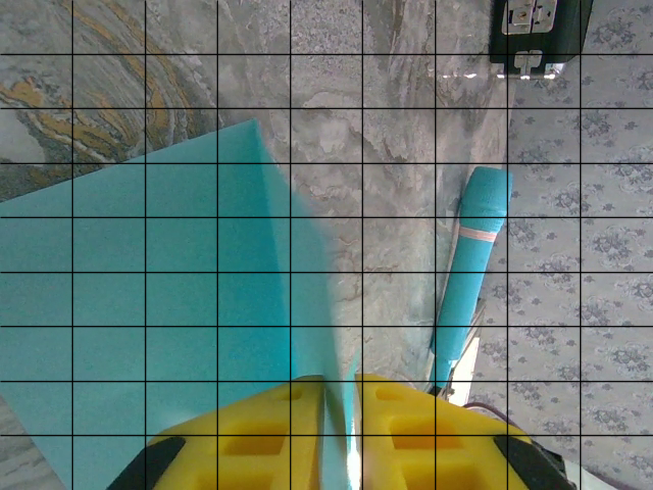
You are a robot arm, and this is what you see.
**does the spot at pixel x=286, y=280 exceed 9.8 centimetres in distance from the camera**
yep

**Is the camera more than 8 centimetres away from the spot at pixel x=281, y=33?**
yep

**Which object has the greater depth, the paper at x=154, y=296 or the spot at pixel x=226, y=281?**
The spot at pixel x=226, y=281 is farther.

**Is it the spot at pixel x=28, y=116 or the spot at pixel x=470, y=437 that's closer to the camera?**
The closer one is the spot at pixel x=470, y=437.

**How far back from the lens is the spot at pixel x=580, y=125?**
57.6 centimetres from the camera.

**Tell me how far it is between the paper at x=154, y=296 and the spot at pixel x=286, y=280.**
They're about 5.7 centimetres apart.

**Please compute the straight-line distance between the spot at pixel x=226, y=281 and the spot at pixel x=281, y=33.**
About 9.1 centimetres.

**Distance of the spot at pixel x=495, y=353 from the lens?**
I'd say 73.5 centimetres.

